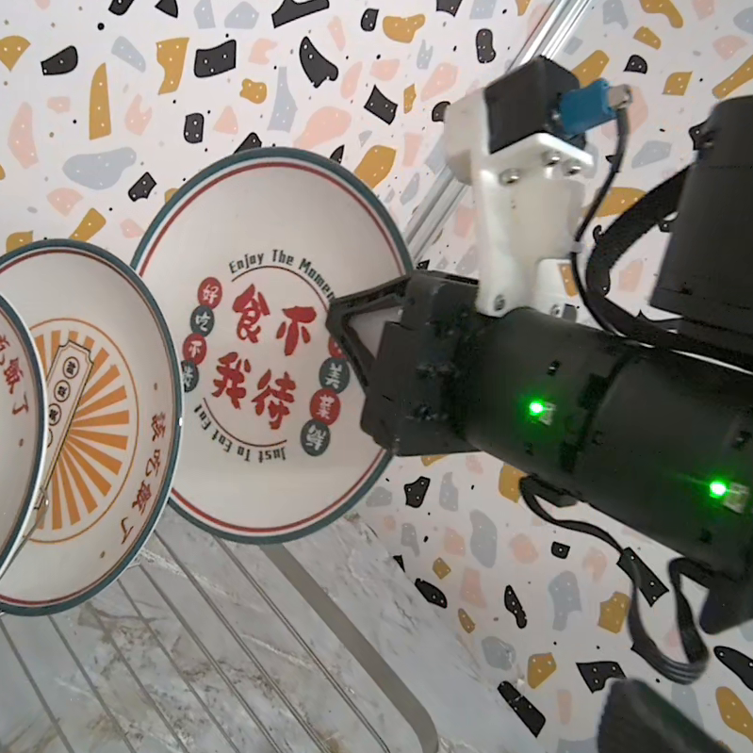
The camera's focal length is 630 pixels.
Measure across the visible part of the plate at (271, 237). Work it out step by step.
True size ≈ 19.4 cm
Edges: (254, 151), (313, 530)
Size in the image = √((313 − 254)² + (530 − 151)²) = 384 px
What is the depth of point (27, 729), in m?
0.343
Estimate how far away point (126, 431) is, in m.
0.359
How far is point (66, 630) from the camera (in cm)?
40.7
